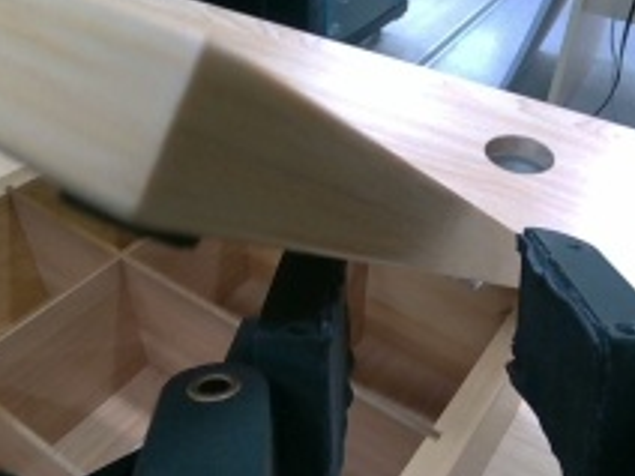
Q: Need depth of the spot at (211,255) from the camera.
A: 0.306m
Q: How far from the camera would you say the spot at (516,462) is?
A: 0.268m
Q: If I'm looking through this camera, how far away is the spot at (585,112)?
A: 1.782m
